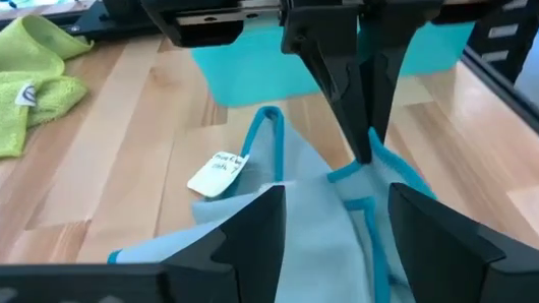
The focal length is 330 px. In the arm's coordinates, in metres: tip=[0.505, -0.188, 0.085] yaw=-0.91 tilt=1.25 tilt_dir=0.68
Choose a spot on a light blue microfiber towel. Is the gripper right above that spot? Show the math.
Light blue microfiber towel: pixel (344, 282)
Where the gripper would land: (336, 294)
Error right in the image ≈ 0.004 m
Error up in the image ≈ 0.006 m
Image right, in the arm's axes = (cos(yaw), sin(yaw)) = (cos(-0.91), sin(-0.91)) = (0.614, -0.790)
Image up, in the arm's axes = (-sin(yaw), cos(yaw)) = (0.790, 0.614)
Move = error right * image right + error up * image up = 0.004 * (0.614, -0.790) + 0.006 * (0.790, 0.614) = (0.007, 0.001) m
New position = tip + move = (0.505, -0.188) + (0.007, 0.001) = (0.512, -0.187) m
Length of the move = sqrt(0.007^2 + 0.001^2) = 0.007 m
Lined up (within 0.02 m)? 0.007 < 0.02, so yes
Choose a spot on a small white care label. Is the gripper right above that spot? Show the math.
Small white care label: pixel (215, 177)
Where the gripper would land: (336, 294)
Error right in the image ≈ -0.078 m
Error up in the image ≈ 0.092 m
Image right, in the arm's axes = (cos(yaw), sin(yaw)) = (cos(-0.91), sin(-0.91)) = (0.614, -0.790)
Image up, in the arm's axes = (-sin(yaw), cos(yaw)) = (0.790, 0.614)
Move = error right * image right + error up * image up = -0.078 * (0.614, -0.790) + 0.092 * (0.790, 0.614) = (0.025, 0.118) m
New position = tip + move = (0.505, -0.188) + (0.025, 0.118) = (0.530, -0.070) m
Length of the move = sqrt(0.025^2 + 0.118^2) = 0.121 m
Lined up (within 0.02 m)? 0.121 >= 0.02, so no
